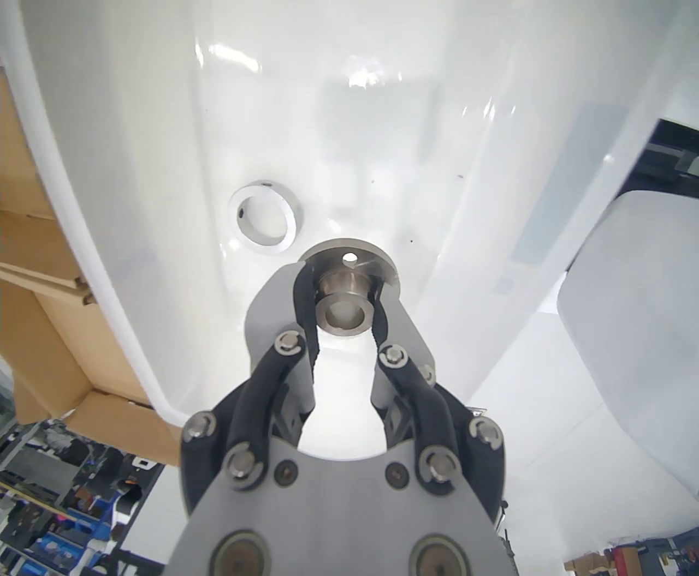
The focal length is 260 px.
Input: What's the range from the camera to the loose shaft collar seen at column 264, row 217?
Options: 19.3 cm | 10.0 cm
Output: 19.3 cm
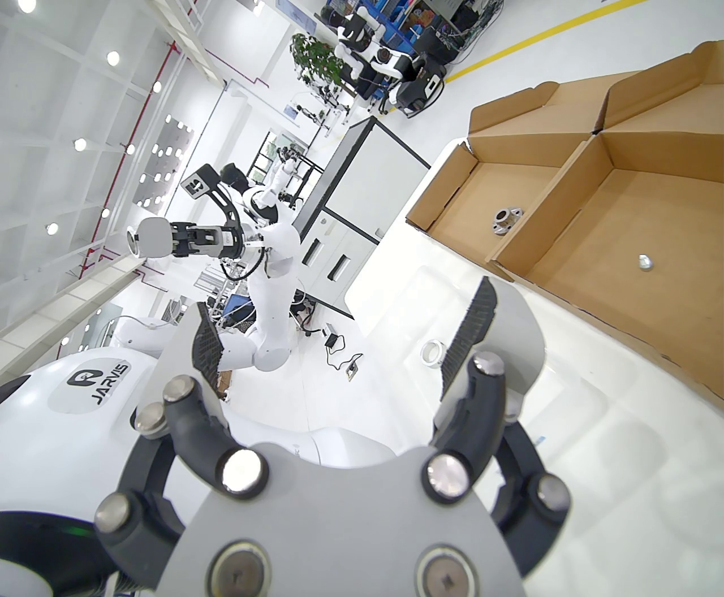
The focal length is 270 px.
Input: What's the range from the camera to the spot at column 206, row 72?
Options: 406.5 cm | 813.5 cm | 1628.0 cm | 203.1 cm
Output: 406.5 cm
